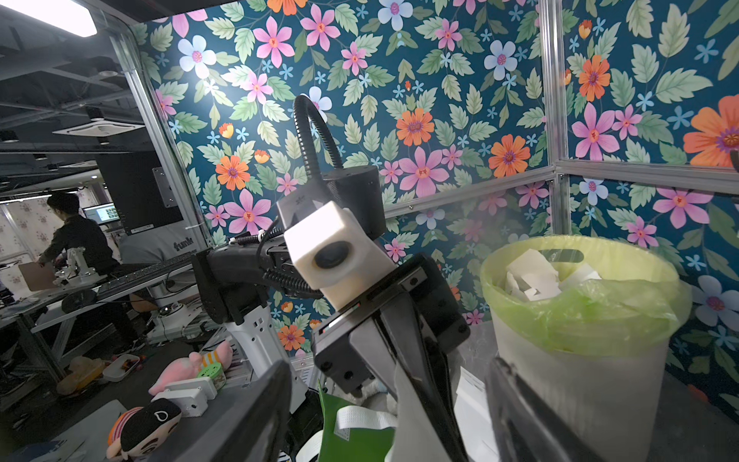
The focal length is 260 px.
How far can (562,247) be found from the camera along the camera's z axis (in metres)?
0.526

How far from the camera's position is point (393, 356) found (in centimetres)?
14.2

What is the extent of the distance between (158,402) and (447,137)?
1015mm

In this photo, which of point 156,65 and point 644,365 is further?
point 156,65

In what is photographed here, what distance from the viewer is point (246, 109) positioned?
0.666m

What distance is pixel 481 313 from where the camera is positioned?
0.846 m

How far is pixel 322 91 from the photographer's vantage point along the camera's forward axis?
67.2 cm

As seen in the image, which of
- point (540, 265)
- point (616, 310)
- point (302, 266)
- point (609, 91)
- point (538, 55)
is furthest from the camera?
point (538, 55)

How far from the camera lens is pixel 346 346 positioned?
0.161 meters

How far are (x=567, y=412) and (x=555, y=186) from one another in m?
0.559

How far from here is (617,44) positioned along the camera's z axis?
0.512m

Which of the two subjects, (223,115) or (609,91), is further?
(223,115)

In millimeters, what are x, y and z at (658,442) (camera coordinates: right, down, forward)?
(474, 350, 442)

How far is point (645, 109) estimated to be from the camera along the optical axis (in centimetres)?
48.9

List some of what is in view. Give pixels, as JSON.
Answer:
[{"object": "worker", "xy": [76, 240]}]

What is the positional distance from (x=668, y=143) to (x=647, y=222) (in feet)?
0.509

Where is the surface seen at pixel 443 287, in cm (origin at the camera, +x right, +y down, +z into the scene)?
(4.5, 4.2, 18.8)

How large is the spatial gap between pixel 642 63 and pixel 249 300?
2.710ft
